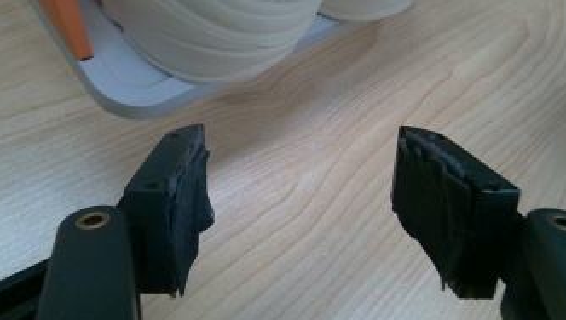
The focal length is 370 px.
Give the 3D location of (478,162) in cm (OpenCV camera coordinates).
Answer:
(4.3, 0.0, 8.3)

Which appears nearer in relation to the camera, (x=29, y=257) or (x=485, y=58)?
(x=29, y=257)

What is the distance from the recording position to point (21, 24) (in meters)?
0.152

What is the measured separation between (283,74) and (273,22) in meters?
0.065

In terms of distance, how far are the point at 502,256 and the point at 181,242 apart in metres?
0.066

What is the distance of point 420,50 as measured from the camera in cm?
25.9

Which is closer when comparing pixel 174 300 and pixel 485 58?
pixel 174 300

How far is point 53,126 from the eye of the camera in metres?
0.144

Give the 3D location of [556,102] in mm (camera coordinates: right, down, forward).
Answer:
(220, -46, 306)

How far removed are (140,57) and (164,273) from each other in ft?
0.384

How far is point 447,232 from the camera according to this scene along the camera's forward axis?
0.268 feet

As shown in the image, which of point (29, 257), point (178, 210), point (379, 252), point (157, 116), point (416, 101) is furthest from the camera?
point (416, 101)

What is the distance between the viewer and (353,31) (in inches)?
9.35

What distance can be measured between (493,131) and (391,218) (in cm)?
11.8

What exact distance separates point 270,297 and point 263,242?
2.3 cm

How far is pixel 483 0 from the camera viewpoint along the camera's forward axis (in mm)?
319

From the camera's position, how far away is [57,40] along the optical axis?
0.151 metres

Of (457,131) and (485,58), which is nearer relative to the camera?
(457,131)

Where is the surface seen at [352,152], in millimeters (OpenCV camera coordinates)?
(37, -4, 202)

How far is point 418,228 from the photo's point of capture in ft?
0.306

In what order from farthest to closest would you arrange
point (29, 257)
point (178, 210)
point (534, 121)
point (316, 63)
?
point (534, 121) → point (316, 63) → point (29, 257) → point (178, 210)

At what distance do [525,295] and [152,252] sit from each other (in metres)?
0.070

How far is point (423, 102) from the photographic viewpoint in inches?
9.48
